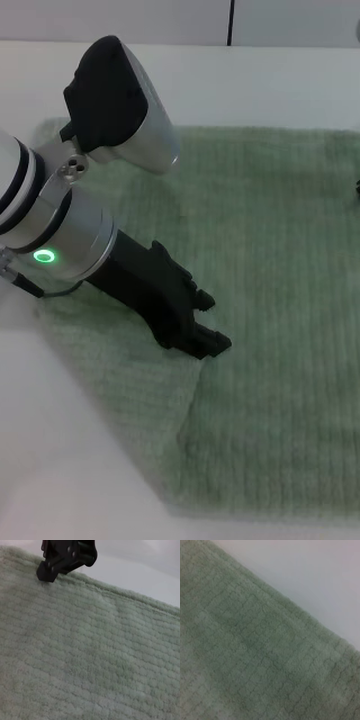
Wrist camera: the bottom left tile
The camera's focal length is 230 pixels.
Question: Tell me: the point at (62, 649) or the point at (27, 563), which is nearer the camera?
Answer: The point at (62, 649).

Question: If I'm looking through this camera, how far away is the towel located at (85, 653)? No need to be exact. Write numbers in words.
Answer: Twenty-three centimetres.

Question: Please compute the straight-line distance between the point at (93, 620) and the towel located at (85, 653). No need to be exact. Write numbers in words.
Answer: Four centimetres.

Question: Can you tell me whether the point at (75, 548) or the point at (93, 620) is closer to the camera?
Answer: The point at (75, 548).

